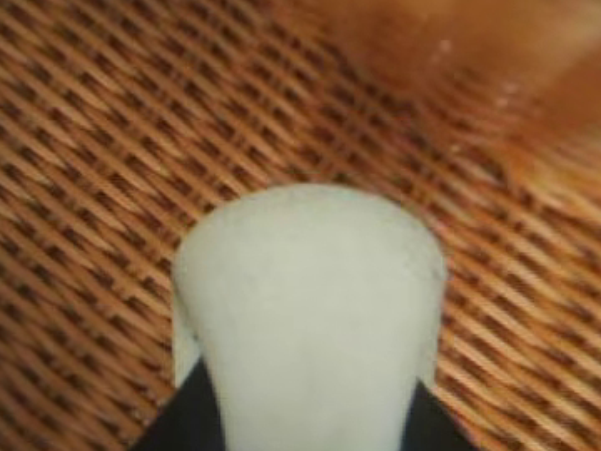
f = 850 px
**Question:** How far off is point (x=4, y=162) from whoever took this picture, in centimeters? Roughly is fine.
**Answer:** ~18 centimeters

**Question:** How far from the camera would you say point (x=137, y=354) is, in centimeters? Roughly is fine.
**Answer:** ~18 centimeters

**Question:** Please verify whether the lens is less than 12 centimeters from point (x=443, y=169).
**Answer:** nope

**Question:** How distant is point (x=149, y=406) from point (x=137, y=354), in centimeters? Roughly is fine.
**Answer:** ~1 centimeter

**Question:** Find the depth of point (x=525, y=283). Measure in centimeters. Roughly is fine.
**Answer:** ~18 centimeters

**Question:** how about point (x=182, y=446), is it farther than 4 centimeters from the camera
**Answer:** yep

